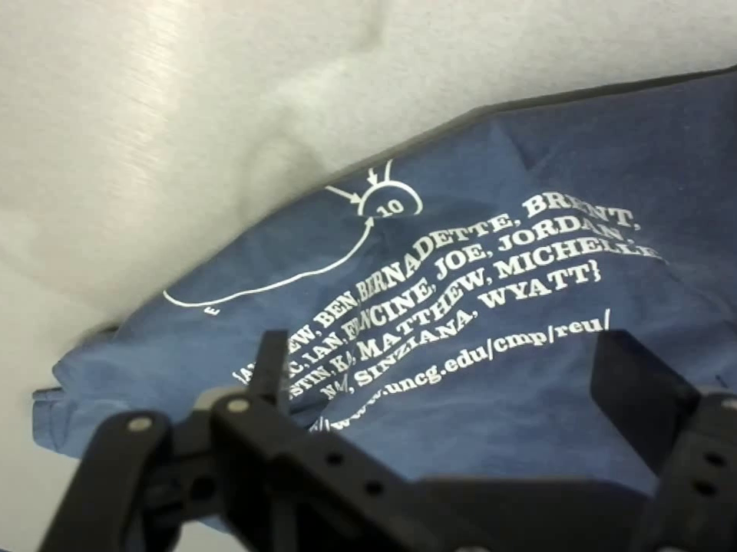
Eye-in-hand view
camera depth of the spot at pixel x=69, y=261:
32.6 centimetres
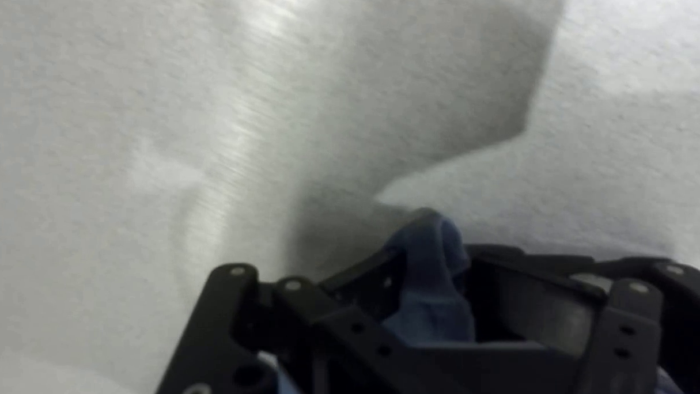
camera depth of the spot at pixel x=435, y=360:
8.6 centimetres
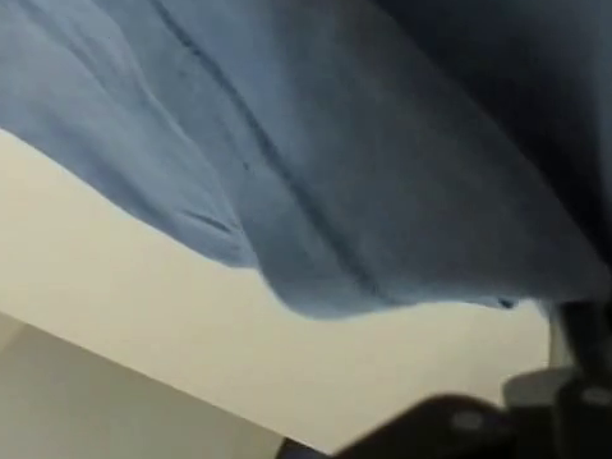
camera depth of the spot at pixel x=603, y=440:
11.0 centimetres
